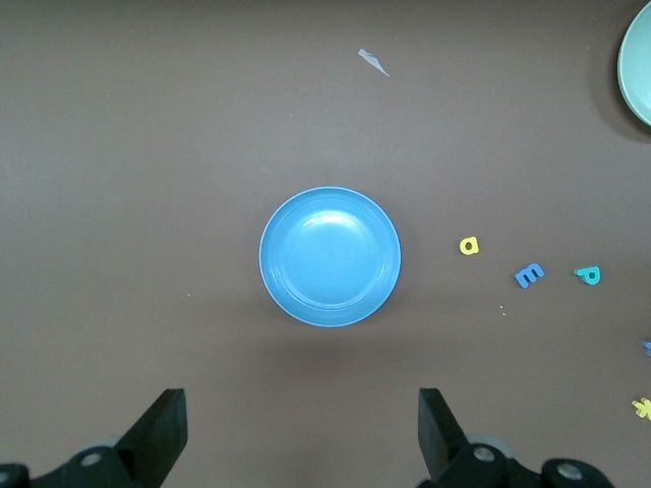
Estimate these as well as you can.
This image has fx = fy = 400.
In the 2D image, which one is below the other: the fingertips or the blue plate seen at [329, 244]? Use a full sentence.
The fingertips appear below the blue plate seen at [329, 244] in the 2D image.

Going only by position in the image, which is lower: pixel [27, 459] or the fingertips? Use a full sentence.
Pixel [27, 459] is lower in the image.

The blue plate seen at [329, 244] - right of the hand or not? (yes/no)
yes

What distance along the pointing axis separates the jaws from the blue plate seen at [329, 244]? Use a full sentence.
Moving straight along its axis, the tool tip reaches the level of the blue plate seen at [329, 244] after 40.8 cm.

